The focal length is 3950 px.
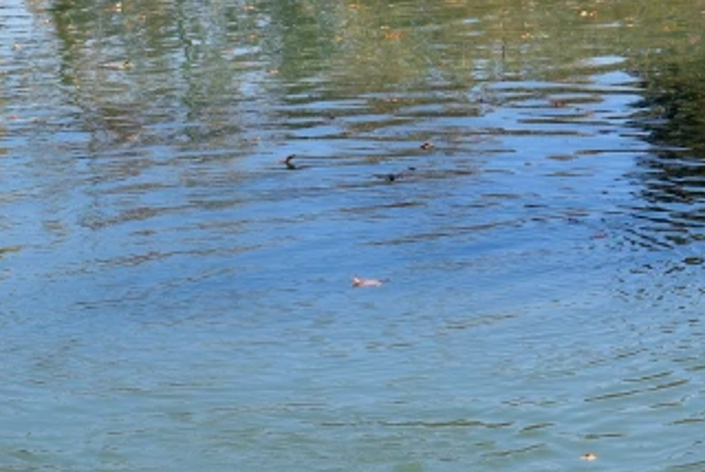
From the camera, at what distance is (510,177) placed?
23.3 meters

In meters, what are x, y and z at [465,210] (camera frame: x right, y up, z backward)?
(0.63, 0.14, -22.00)

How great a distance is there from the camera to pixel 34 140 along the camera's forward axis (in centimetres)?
2586

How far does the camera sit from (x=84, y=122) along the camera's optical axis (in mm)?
26843

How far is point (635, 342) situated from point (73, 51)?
49.2ft

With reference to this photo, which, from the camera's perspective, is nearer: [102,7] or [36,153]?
[36,153]

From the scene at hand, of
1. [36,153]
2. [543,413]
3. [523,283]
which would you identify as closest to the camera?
[543,413]

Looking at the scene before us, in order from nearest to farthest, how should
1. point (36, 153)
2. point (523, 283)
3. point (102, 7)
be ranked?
point (523, 283) → point (36, 153) → point (102, 7)

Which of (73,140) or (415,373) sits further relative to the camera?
(73,140)

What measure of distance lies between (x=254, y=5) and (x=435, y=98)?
28.0 feet

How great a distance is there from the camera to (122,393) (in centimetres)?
1683

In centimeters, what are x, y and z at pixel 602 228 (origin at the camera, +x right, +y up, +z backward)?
(134, 4, -2113)

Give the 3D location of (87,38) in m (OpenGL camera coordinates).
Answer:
(-2.24, 1.66, -33.37)

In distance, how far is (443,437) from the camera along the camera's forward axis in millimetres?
15783

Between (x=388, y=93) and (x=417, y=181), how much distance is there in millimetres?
5023

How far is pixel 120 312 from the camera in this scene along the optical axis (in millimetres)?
18895

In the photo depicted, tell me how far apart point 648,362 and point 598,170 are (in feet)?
21.0

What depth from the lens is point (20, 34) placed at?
33901 millimetres

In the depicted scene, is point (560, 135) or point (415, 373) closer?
point (415, 373)

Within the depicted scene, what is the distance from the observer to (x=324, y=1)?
119ft

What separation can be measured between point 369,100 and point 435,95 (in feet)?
1.70

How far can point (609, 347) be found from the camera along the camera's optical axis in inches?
692

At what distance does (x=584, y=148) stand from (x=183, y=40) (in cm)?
873
